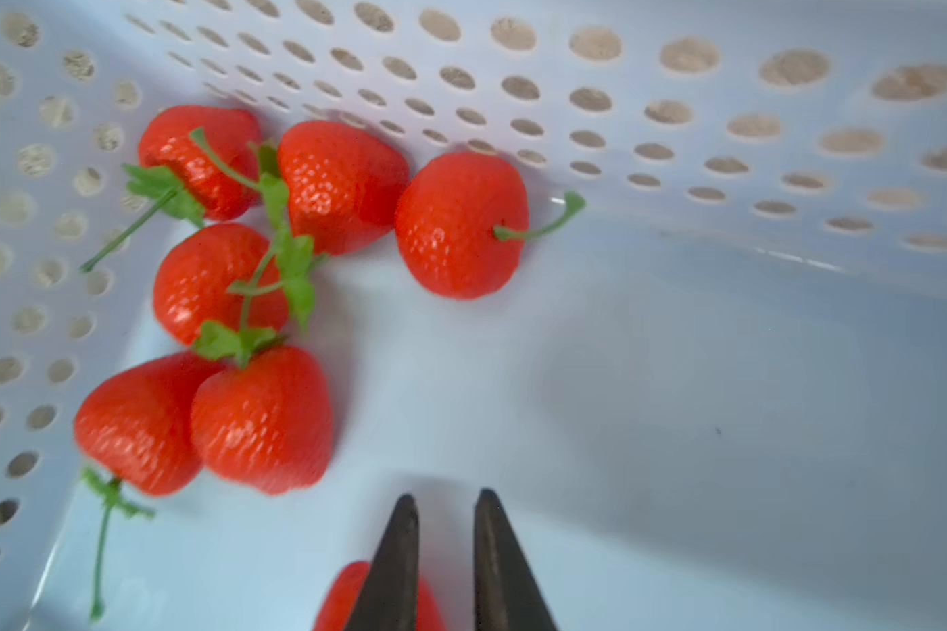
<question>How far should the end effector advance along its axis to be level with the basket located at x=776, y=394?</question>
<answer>0.029 meters</answer>
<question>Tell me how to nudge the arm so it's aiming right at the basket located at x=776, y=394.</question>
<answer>right 0.084 meters, then up 0.006 meters</answer>
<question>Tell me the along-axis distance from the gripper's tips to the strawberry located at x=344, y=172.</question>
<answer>0.065 meters</answer>
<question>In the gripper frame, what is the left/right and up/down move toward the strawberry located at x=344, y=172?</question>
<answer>left 0.032 meters, then up 0.051 meters</answer>
